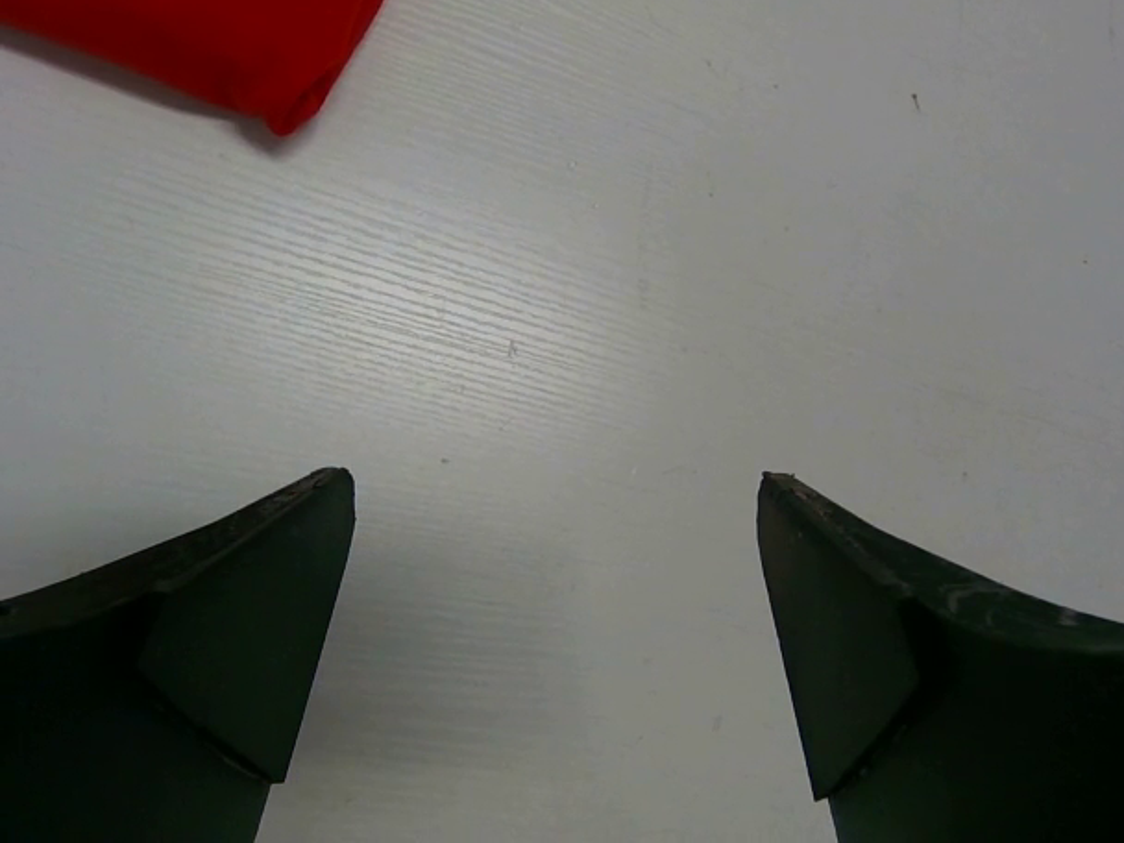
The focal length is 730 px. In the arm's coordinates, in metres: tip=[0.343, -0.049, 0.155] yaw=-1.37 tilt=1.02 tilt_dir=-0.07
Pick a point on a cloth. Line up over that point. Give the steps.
Cloth: pixel (252, 34)
Spot straight below the gripper: (419, 474)
Error right in the picture ≈ -0.064 m
Error up in the picture ≈ 0.146 m
Picture right, in the arm's axes = (cos(yaw), sin(yaw)) = (cos(-1.37), sin(-1.37)) = (0.199, -0.980)
Picture up, in the arm's axes = (-sin(yaw), cos(yaw)) = (0.980, 0.199)
Move = error right × picture right + error up × picture up = -0.064 × (0.199, -0.980) + 0.146 × (0.980, 0.199) = (0.130, 0.092) m
New position = tip + move = (0.343, -0.049) + (0.130, 0.092) = (0.473, 0.043) m
Distance to move = √(0.130² + 0.092²) = 0.159 m
Lined up before moving (within 0.02 m)? 0.159 ≥ 0.02, so no
